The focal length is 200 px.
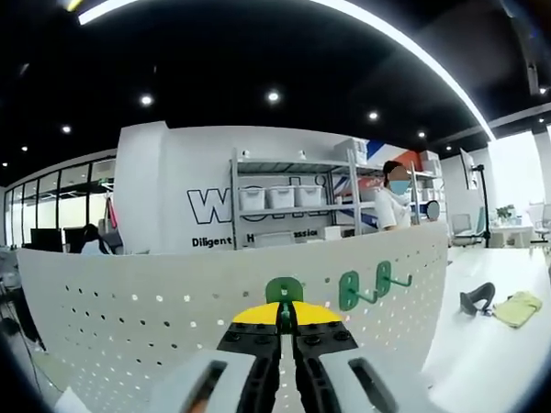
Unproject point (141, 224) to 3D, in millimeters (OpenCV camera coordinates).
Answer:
(-1634, 205, 1959)

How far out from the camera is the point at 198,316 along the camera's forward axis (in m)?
0.138

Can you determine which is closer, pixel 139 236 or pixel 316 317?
pixel 316 317

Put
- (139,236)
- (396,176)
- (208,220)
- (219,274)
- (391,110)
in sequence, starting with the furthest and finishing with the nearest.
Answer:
1. (391,110)
2. (208,220)
3. (139,236)
4. (396,176)
5. (219,274)

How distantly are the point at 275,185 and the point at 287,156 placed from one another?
20.05 inches

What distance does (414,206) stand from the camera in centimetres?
281.9

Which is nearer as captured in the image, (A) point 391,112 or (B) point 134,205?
(B) point 134,205

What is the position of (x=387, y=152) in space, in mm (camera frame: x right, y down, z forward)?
(2353, -1149, 3486)

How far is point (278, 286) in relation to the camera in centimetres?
11.9

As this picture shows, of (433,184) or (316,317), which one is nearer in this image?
(316,317)

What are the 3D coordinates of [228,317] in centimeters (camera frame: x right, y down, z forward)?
(-4.2, 9.5, 14.5)

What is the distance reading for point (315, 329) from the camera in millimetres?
71

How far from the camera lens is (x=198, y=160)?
2.478 m

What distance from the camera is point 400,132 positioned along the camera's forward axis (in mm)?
3213

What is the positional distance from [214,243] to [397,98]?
3562 mm

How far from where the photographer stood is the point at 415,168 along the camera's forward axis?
12.101 ft

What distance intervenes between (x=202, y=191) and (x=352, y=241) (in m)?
2.515

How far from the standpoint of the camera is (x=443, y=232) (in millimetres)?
235

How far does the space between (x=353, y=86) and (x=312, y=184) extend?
1.628m

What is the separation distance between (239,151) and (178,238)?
1.446m

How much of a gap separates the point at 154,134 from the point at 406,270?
9.148 ft

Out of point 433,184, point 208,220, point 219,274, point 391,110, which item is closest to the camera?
point 219,274

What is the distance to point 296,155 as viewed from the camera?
9.463 ft
